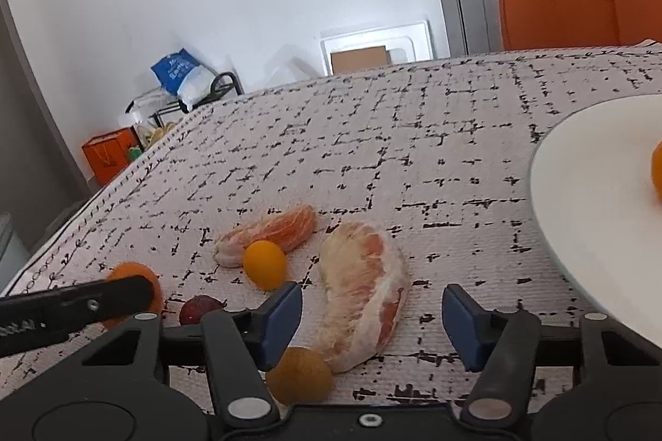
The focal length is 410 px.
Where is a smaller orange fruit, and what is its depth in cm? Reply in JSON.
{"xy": [265, 265], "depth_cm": 20.7}
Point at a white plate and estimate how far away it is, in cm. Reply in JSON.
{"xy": [644, 260], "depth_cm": 16.0}
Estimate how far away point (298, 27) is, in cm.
167.1
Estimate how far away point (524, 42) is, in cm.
56.7
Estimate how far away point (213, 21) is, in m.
1.71
